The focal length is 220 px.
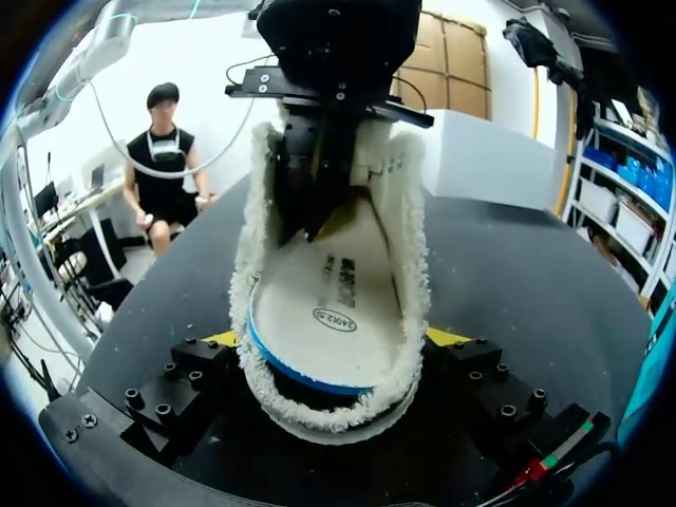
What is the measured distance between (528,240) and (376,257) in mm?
246

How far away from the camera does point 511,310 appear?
0.13m

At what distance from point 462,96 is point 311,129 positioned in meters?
1.59

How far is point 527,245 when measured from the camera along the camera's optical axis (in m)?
0.20

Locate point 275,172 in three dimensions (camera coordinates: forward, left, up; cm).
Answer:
(12.8, 3.9, 4.8)

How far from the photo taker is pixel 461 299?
0.14 m

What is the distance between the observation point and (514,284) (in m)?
0.15

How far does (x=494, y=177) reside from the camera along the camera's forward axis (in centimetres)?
30.2

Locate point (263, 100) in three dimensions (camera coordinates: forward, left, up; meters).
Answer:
(1.204, 0.503, 1.014)

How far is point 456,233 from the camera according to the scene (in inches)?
8.82

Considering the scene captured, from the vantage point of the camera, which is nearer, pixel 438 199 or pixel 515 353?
pixel 515 353

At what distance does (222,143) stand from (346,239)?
5.415 ft

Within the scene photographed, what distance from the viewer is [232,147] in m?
1.36

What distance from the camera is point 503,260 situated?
180 mm

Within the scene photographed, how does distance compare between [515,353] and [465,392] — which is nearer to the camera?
[465,392]

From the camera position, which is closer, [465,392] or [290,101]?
[465,392]

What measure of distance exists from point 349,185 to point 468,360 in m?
0.12
